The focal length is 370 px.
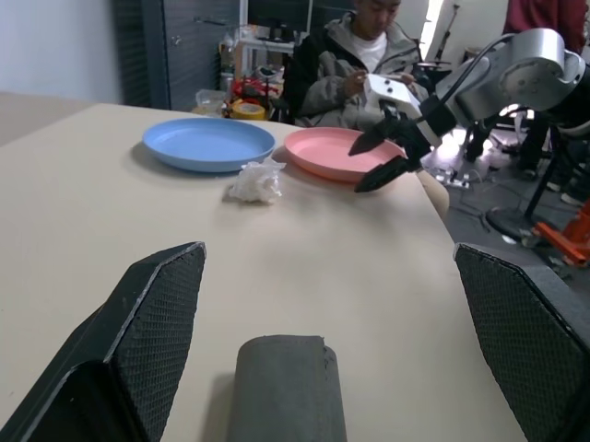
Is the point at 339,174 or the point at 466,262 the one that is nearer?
the point at 466,262

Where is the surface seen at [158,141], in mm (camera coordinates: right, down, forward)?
(-209, -124, 546)

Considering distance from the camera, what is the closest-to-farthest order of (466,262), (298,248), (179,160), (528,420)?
1. (528,420)
2. (466,262)
3. (298,248)
4. (179,160)

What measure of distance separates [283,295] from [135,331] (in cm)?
23.9

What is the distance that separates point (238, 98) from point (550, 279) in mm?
1489

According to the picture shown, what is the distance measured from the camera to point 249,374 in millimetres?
196

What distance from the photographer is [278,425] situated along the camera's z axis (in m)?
0.170

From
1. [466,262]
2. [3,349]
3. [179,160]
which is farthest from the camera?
[179,160]

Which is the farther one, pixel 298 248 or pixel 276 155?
pixel 276 155

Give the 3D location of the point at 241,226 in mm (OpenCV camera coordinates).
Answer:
(-57, 4, 383)

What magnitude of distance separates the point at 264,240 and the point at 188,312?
27.6 centimetres

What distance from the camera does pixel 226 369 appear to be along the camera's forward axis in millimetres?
233

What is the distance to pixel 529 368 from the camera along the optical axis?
70mm

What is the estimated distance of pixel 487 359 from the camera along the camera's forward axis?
0.282 feet

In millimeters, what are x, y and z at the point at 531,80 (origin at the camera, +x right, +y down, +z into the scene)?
(232, -141, 354)

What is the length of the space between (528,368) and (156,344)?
0.073 metres

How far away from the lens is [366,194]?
1.585 feet

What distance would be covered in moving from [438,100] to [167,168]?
13.66 inches

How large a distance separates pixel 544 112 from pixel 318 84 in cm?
101.3

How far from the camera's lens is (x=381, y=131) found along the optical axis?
1.414 feet

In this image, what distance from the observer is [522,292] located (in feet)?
0.238

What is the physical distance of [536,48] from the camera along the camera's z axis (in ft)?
1.112

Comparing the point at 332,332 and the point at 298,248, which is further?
the point at 298,248
